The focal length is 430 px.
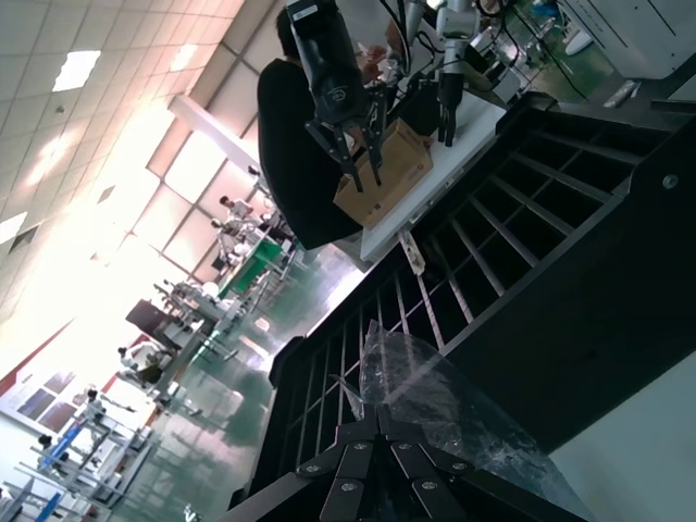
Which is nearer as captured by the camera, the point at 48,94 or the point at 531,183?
the point at 531,183

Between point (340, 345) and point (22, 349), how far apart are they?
28.490 feet

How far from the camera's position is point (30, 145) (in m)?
4.734

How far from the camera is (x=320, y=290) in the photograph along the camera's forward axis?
17.014 ft

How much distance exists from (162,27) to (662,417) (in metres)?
6.374

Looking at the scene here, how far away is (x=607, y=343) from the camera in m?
0.354

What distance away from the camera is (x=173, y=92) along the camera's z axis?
22.471ft

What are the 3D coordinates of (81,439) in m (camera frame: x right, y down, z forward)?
(-4.082, 2.787, 6.498)

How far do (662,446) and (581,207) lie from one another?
0.211 m

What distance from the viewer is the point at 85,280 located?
7375 millimetres

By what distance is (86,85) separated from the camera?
15.834ft

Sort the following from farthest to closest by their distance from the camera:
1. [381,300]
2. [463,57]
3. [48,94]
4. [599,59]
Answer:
[48,94] > [599,59] > [463,57] > [381,300]

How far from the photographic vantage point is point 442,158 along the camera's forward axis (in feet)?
4.266

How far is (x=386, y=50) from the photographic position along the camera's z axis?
178.6cm

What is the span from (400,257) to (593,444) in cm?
34.4

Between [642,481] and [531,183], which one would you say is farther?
[531,183]

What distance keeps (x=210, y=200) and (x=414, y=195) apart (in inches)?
269.24

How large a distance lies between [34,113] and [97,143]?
5.022 feet

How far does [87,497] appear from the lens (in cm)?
590.0

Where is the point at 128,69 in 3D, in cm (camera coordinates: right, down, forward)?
(-273.7, -239.3, 532.3)

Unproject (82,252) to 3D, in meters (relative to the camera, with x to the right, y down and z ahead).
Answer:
(-4.600, -0.107, 7.373)

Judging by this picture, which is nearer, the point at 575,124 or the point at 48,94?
the point at 575,124

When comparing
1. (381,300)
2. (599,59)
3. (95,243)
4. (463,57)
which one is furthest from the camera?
(95,243)
